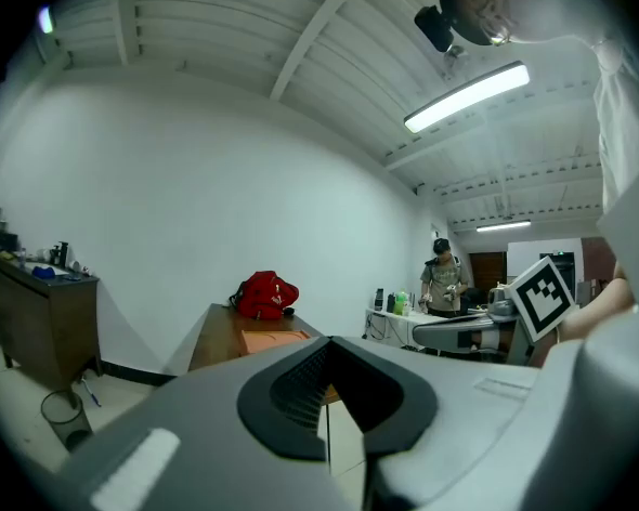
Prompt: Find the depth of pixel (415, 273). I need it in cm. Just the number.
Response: 227

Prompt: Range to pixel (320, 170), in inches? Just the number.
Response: 59

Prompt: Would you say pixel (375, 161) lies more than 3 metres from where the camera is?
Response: no

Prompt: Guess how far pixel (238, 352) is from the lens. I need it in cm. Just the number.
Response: 47

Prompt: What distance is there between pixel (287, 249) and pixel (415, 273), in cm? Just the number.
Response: 200

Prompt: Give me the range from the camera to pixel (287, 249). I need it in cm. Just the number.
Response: 129

